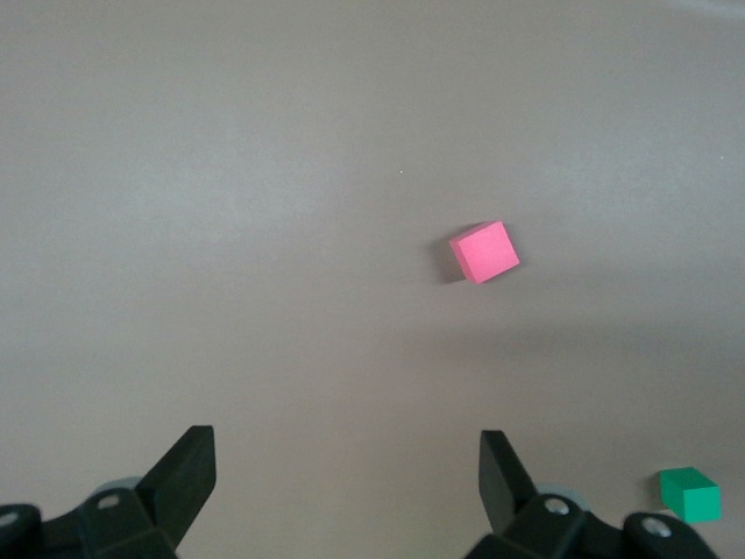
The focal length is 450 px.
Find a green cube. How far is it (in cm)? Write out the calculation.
Pixel: (692, 497)
Edges: (688, 467), (693, 522)
Apparent size = sqrt((693 - 688)**2 + (522 - 467)**2) = 55 px
Real size ~ 7.3 cm
Distance from the camera = focal length * real size / apparent size = 450 * 7.3 / 55 = 59.7 cm
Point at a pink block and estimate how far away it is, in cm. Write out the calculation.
Pixel: (484, 250)
Edges: (460, 264), (509, 239)
Apparent size = sqrt((509 - 460)**2 + (264 - 239)**2) = 55 px
Real size ~ 6.6 cm
Distance from the camera = focal length * real size / apparent size = 450 * 6.6 / 55 = 54.0 cm
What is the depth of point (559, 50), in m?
0.583
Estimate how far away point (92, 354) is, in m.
0.626
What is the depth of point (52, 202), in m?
0.599
